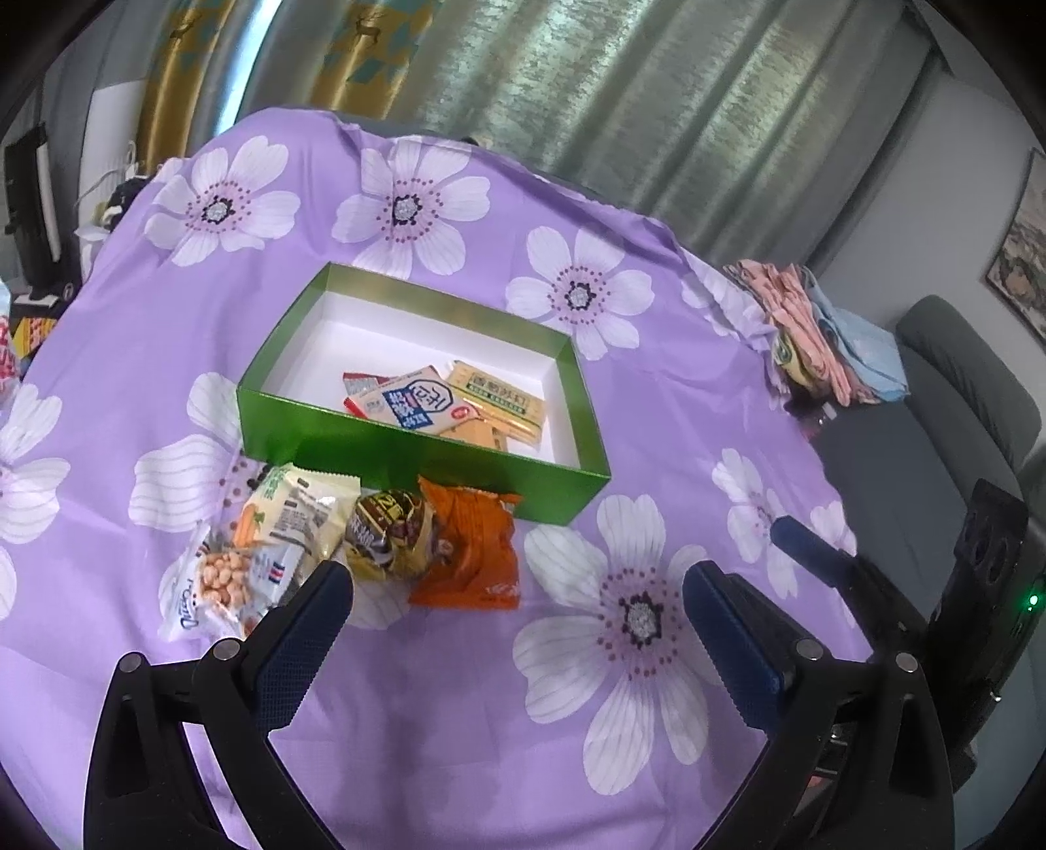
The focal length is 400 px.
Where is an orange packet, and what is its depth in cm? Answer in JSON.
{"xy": [473, 549], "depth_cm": 23.1}
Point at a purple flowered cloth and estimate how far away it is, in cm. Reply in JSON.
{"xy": [622, 620], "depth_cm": 29.1}
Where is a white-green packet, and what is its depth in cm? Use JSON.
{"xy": [294, 507], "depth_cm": 21.6}
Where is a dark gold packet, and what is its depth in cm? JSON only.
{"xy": [386, 533], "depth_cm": 21.6}
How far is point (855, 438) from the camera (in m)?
0.64
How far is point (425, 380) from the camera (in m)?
0.33
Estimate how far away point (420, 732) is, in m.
0.18
